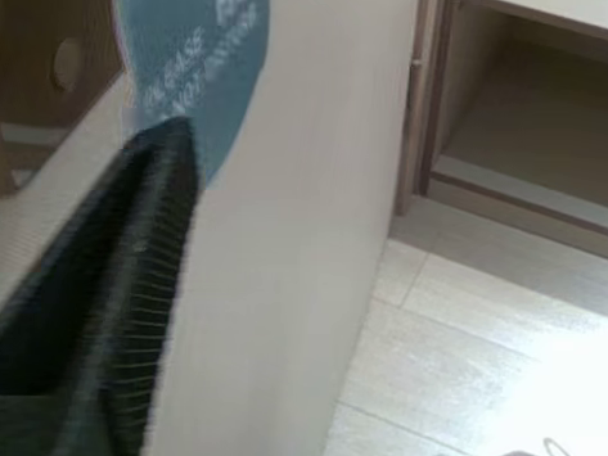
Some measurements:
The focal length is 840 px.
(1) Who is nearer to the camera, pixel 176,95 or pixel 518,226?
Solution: Pixel 176,95
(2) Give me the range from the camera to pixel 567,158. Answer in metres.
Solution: About 1.37 m
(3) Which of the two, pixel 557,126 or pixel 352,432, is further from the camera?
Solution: Pixel 557,126
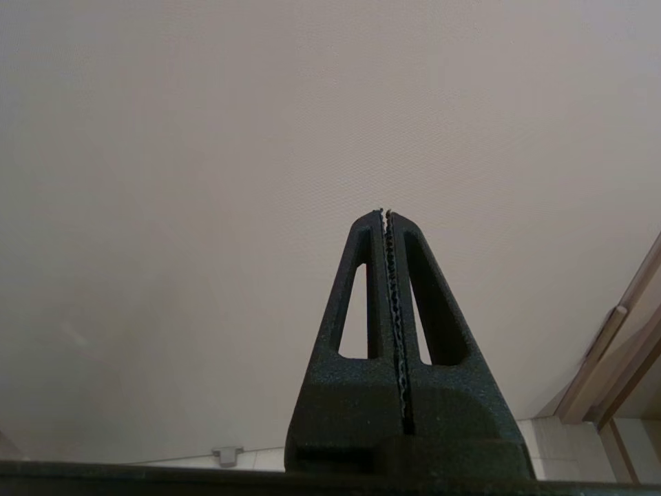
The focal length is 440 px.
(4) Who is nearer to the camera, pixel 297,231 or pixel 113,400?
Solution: Pixel 297,231
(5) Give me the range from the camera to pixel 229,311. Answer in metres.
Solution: About 0.54 m
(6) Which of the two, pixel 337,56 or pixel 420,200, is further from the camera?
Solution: Pixel 420,200
